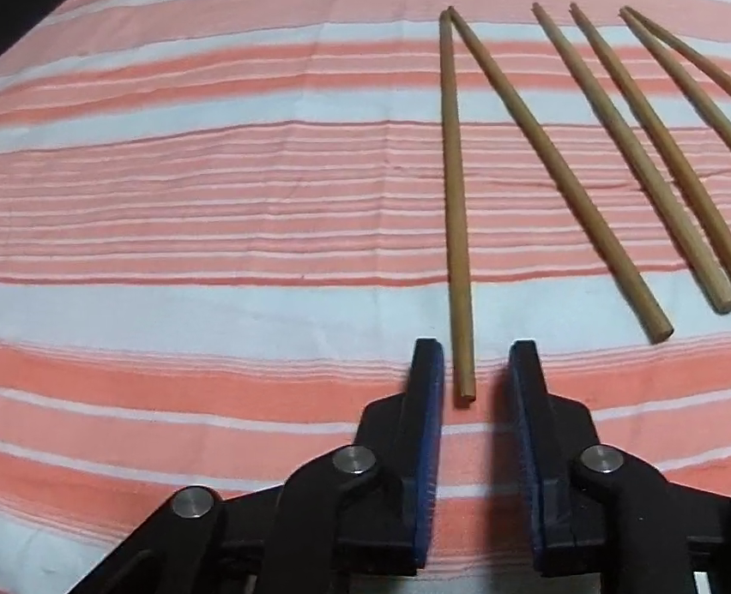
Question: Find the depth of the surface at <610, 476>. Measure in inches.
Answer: Around 2.9 inches

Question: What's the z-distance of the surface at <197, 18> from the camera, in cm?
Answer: Around 29.6 centimeters

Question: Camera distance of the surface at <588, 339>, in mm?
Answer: Around 129 millimeters

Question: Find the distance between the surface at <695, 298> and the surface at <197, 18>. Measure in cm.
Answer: Around 31.8 centimeters

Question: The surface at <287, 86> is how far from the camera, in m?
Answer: Around 0.226 meters

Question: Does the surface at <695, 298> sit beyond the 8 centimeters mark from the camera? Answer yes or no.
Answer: Yes

